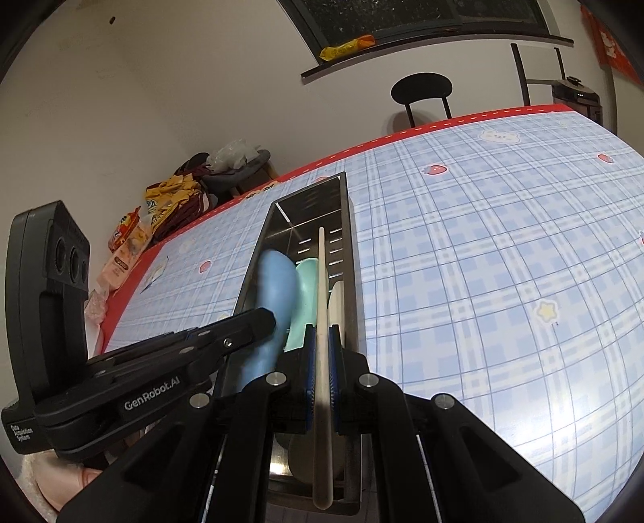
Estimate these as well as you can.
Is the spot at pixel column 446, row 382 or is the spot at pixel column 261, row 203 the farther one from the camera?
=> the spot at pixel column 261, row 203
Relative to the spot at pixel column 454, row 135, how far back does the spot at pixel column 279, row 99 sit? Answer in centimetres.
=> 64.2 centimeters
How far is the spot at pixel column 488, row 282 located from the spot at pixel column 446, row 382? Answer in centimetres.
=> 7.6 centimeters
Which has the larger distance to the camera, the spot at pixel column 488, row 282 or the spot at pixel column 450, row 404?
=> the spot at pixel column 488, row 282
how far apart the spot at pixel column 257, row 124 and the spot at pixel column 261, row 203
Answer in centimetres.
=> 86.3 centimeters
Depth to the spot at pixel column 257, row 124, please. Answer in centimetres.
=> 103.4 centimeters
